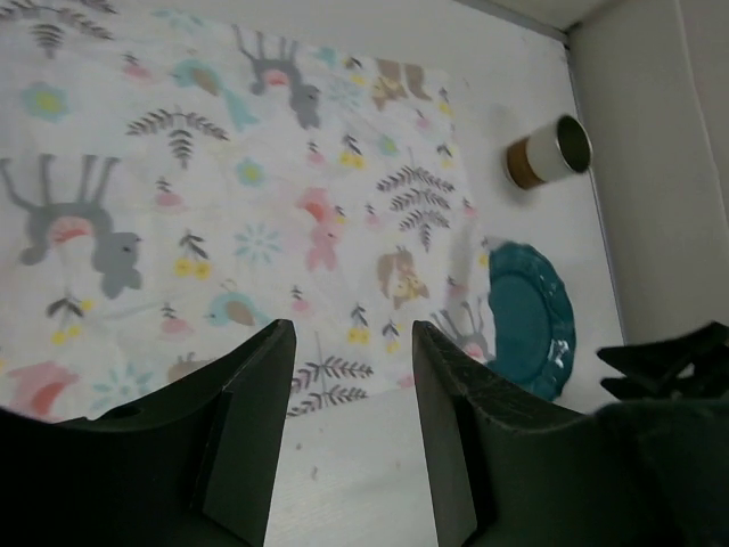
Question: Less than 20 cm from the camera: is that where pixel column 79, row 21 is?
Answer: No

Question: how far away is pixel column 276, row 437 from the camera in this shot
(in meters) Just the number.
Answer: 0.121

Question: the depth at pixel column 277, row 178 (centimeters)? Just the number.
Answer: 39.5

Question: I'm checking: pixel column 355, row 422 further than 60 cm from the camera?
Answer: No

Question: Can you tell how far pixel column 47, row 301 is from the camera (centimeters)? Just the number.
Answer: 28.7

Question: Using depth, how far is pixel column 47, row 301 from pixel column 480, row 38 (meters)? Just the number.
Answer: 0.593

